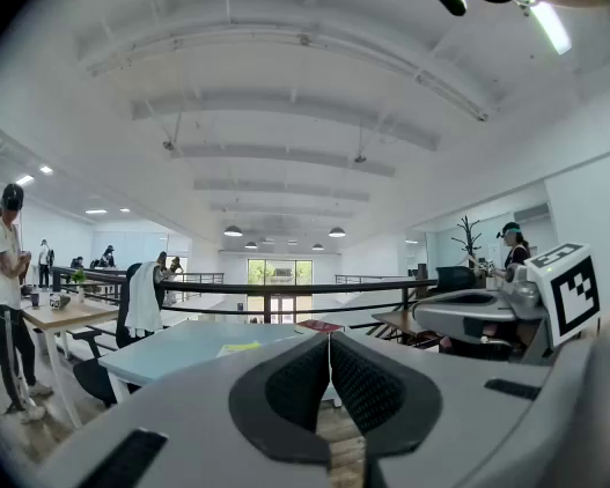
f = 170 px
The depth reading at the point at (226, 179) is 504 centimetres.
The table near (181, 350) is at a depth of 69 centimetres.
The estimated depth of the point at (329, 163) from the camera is 408 centimetres.
